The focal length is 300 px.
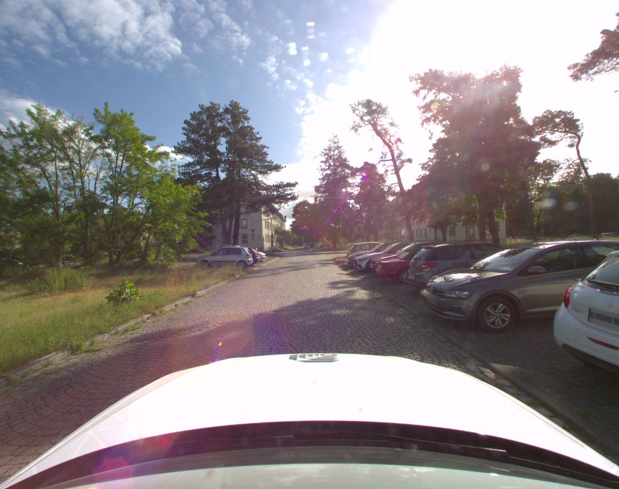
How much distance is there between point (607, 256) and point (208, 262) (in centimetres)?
1910

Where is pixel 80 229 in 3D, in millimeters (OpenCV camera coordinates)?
(-14707, -951, 18972)

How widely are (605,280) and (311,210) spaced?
7587 cm

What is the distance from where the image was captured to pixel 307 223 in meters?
75.3

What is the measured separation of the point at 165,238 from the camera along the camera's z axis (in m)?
17.1

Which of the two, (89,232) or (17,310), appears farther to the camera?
(89,232)

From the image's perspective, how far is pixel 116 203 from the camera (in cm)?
1714

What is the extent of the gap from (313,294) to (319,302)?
108cm

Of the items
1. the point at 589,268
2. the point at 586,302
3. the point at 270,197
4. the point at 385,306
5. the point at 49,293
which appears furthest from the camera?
the point at 270,197

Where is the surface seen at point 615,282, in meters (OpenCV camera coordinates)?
(3.00, 0.36, 2.92)

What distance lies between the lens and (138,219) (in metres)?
18.2

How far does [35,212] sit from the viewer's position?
55.0 ft

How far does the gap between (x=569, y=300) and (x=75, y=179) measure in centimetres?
2464

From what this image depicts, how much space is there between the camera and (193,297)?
375 inches

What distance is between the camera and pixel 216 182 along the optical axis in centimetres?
3500

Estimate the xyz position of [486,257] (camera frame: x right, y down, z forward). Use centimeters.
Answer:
(383, 29, 642)

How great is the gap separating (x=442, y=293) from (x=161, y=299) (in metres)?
6.84

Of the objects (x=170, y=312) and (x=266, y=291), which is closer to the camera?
(x=170, y=312)

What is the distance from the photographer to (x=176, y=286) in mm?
9863

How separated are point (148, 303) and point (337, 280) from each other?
6934mm

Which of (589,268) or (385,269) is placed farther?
(385,269)

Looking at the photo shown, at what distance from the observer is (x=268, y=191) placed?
40.5m

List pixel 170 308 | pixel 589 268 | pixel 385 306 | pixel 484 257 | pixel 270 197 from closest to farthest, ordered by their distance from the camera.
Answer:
pixel 589 268
pixel 484 257
pixel 385 306
pixel 170 308
pixel 270 197
